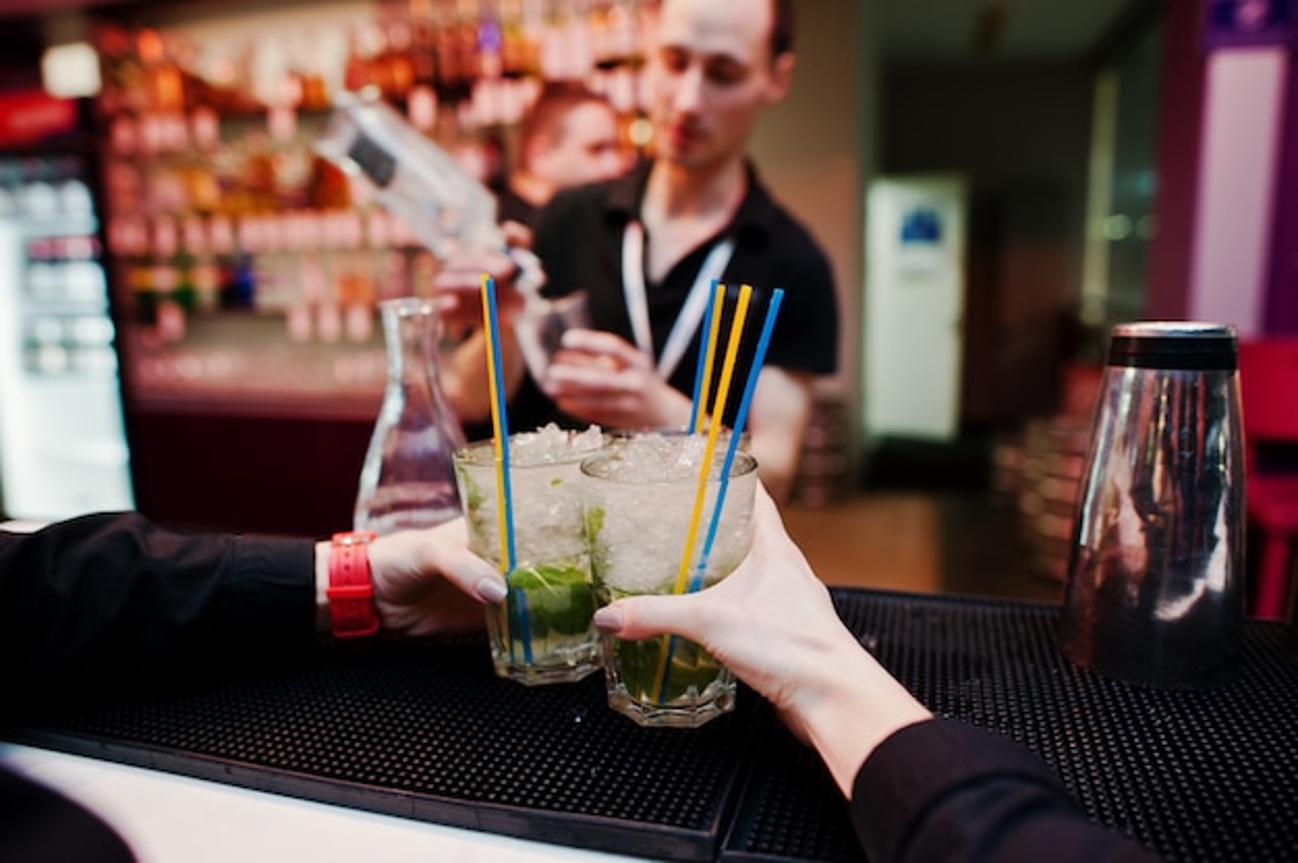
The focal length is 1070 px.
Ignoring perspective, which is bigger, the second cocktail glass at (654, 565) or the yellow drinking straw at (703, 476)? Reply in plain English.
my pick is the yellow drinking straw
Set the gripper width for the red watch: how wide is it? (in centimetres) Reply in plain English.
Probably around 2.6 cm.
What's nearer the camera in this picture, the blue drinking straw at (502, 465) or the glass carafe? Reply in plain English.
Going with the blue drinking straw.
